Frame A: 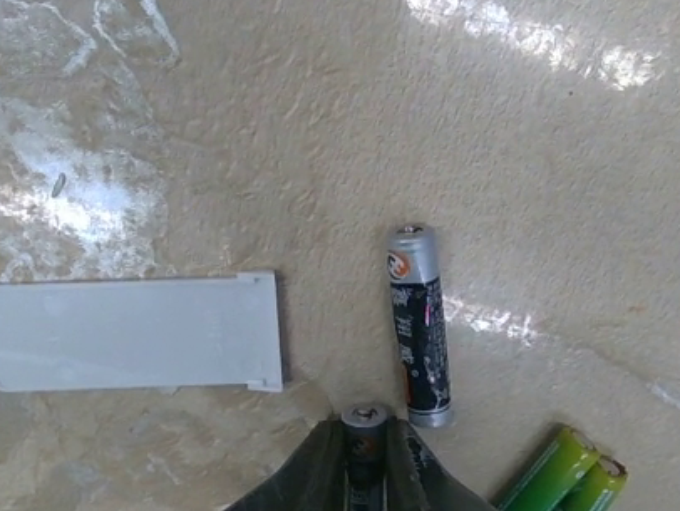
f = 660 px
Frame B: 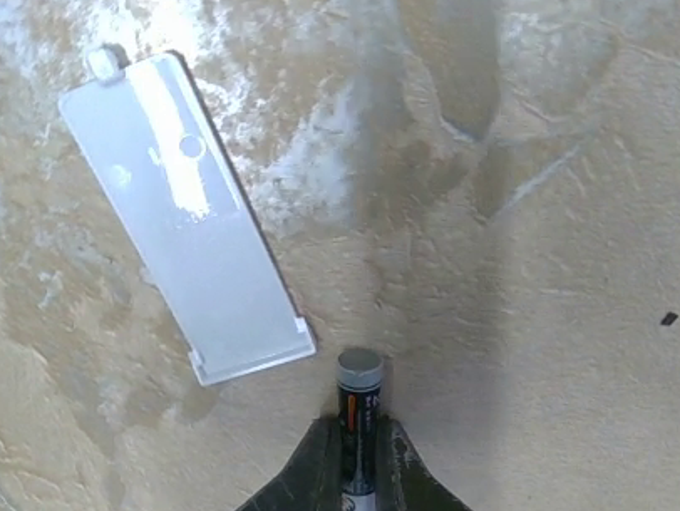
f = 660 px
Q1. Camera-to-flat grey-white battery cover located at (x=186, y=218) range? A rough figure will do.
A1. Approximately 12 centimeters.

